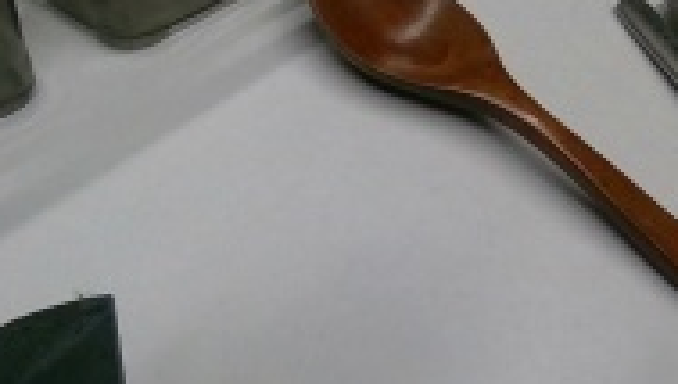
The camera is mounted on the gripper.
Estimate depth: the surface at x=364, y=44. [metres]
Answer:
0.212 m
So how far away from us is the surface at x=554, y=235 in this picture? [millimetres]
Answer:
180 mm
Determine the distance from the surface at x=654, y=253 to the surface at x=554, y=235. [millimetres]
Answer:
23 mm
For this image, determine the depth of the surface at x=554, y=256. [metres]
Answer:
0.175 m
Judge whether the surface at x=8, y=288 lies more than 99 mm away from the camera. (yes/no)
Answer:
yes
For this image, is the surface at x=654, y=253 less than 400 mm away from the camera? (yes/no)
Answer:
yes
